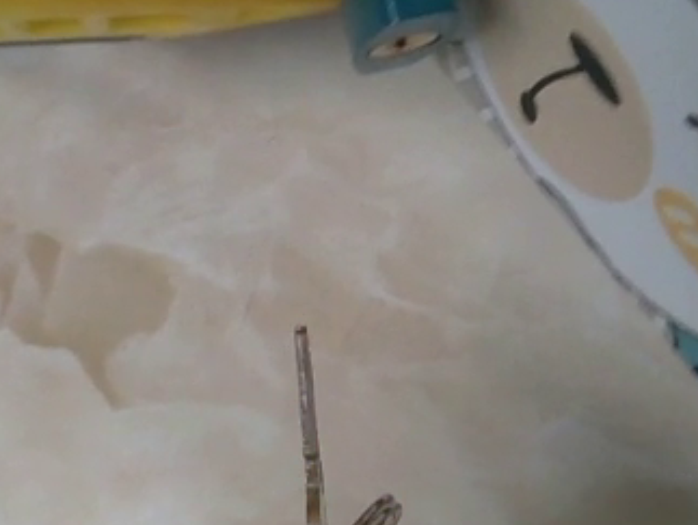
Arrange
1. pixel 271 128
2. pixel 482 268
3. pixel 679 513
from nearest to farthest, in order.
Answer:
pixel 679 513, pixel 482 268, pixel 271 128

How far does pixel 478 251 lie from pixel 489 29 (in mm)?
52

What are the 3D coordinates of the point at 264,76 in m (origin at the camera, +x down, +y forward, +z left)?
(-0.038, 0.175, 0.017)

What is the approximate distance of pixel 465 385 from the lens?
136 millimetres

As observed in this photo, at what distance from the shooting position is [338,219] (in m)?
0.156

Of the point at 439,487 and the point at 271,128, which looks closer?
the point at 439,487

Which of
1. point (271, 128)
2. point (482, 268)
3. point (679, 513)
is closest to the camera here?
point (679, 513)

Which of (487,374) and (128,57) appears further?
(128,57)

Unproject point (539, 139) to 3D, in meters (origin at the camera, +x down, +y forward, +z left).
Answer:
(-0.015, 0.102, -0.022)

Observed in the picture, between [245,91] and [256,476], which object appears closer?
[256,476]

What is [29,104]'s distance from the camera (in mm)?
192

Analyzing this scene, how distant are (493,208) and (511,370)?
0.029 metres

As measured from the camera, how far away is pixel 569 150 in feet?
0.319

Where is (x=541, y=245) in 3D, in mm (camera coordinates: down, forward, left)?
(-3, 143, -32)

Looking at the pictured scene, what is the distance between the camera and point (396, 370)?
14.0 centimetres

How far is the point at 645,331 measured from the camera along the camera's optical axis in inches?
5.20

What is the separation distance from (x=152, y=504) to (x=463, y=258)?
0.222 ft

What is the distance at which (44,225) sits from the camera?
175mm

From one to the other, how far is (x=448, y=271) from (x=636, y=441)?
0.133 ft

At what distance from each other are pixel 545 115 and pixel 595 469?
0.184 feet

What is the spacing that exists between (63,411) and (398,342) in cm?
6.4

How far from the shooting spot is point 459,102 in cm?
15.9

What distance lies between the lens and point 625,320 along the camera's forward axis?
0.134 meters
